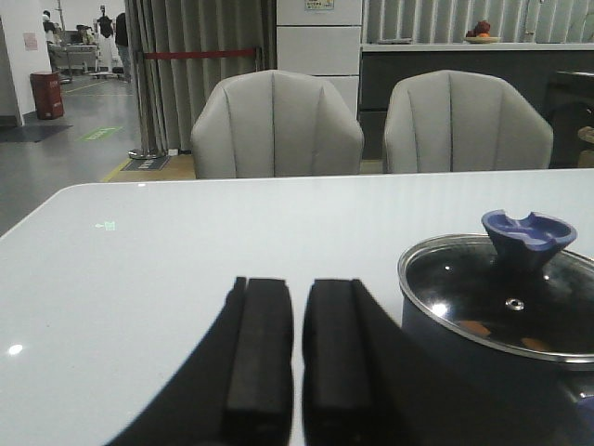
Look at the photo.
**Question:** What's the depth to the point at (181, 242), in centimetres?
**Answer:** Its depth is about 62.4 centimetres.

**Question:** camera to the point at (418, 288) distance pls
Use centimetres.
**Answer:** The camera is 35.2 centimetres from the point at (418, 288).

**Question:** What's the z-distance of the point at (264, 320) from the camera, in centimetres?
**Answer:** Looks like 9.4 centimetres.

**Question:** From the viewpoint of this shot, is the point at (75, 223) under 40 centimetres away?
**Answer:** no

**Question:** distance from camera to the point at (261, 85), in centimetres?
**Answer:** I'd say 137.1 centimetres.

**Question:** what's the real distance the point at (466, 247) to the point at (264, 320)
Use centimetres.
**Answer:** About 36.3 centimetres.

